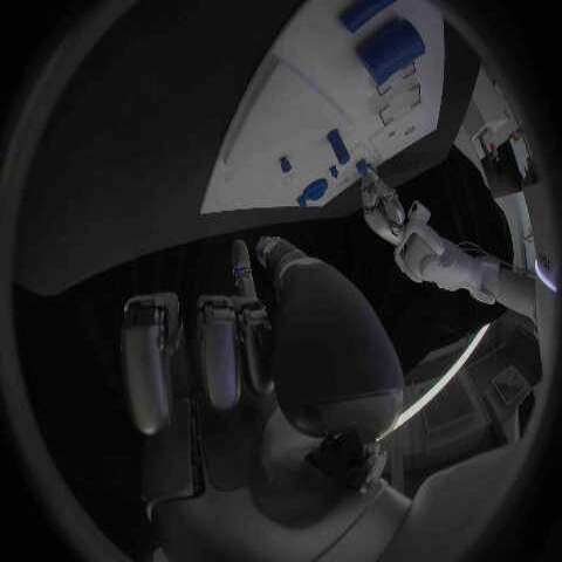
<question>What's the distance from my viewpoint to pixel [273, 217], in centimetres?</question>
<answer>That's 43.5 centimetres.</answer>
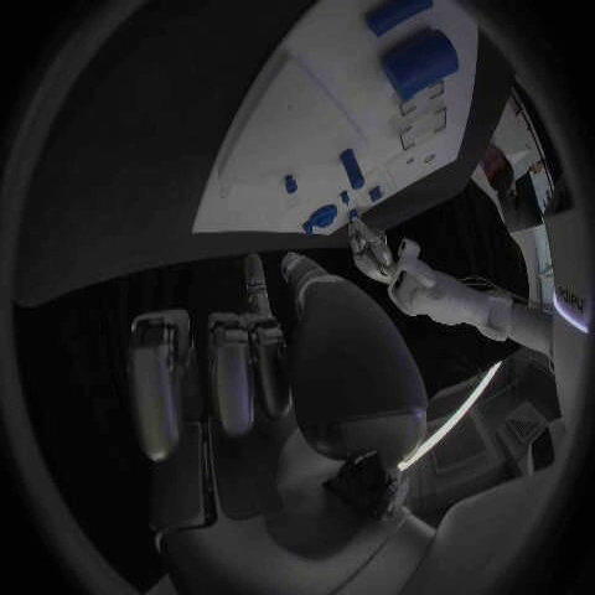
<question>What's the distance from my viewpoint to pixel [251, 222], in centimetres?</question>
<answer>That's 26.7 centimetres.</answer>
